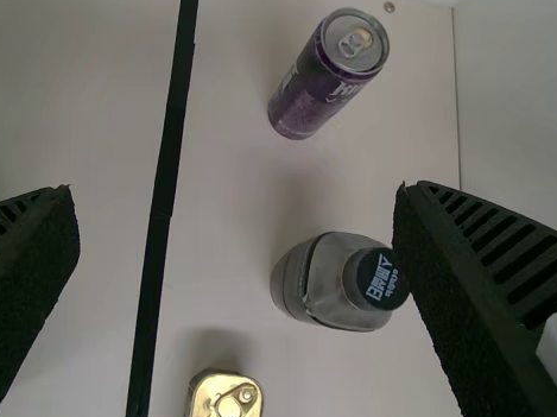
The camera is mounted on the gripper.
Camera distance of the purple can at pixel (346, 51)?
(A) 13.2 inches
(B) 7.4 inches
(C) 2.3 inches
(D) 4.1 inches
Answer:
A
width check, the purple can at pixel (346, 51) vs 5 inches: is it wider
(A) No
(B) Yes
Answer:
A
Measure how far the bottle at pixel (341, 280) and the purple can at pixel (346, 51) are from each other.
(A) 4.2 inches
(B) 6.3 inches
(C) 2.8 inches
Answer:
B
